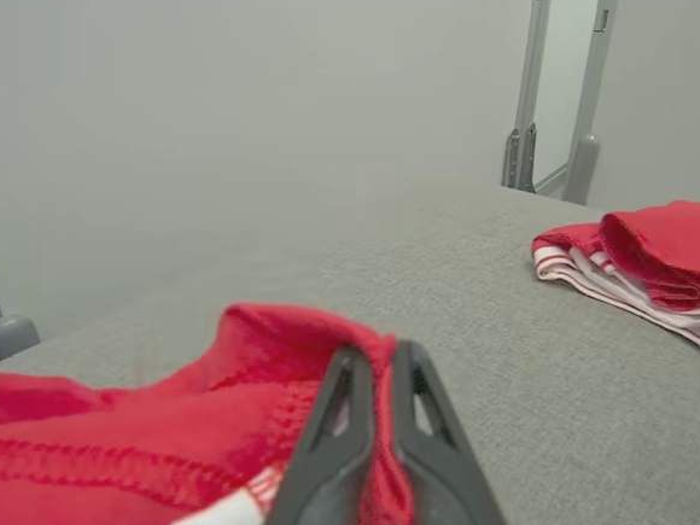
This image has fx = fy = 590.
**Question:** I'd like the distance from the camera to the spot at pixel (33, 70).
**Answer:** Approximately 57 cm.

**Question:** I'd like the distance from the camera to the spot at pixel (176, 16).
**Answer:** Approximately 65 cm.

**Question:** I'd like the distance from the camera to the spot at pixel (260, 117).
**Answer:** Approximately 76 cm.

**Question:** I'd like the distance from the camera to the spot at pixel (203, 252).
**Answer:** Approximately 77 cm.

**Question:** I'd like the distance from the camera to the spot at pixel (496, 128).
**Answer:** Approximately 118 cm.

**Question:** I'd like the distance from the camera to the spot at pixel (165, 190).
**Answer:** Approximately 70 cm.

